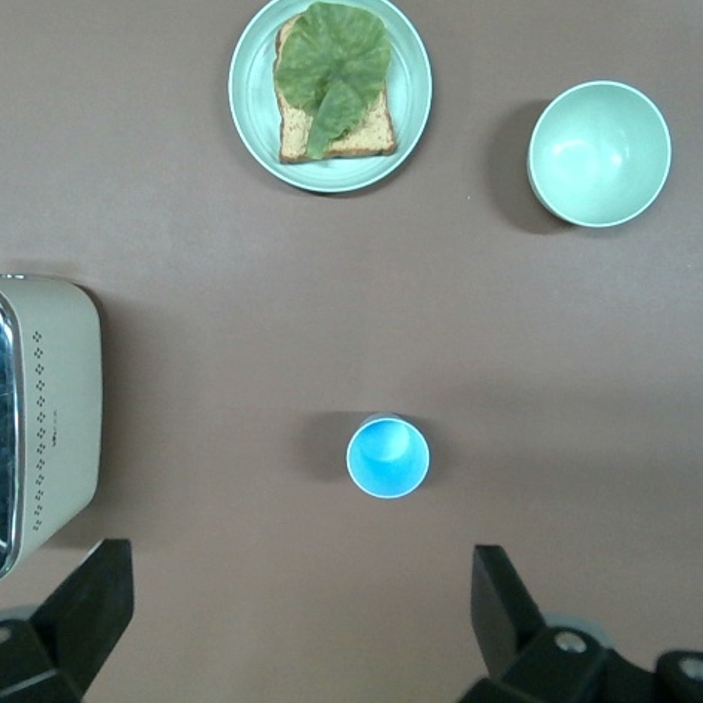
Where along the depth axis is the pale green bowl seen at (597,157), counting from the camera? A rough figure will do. 58 cm from the camera.
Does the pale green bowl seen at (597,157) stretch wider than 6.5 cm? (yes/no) Yes
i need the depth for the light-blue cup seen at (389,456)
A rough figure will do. The camera is 61 cm from the light-blue cup seen at (389,456).
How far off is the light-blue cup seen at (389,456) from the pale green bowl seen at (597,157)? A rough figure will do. About 37 cm apart.
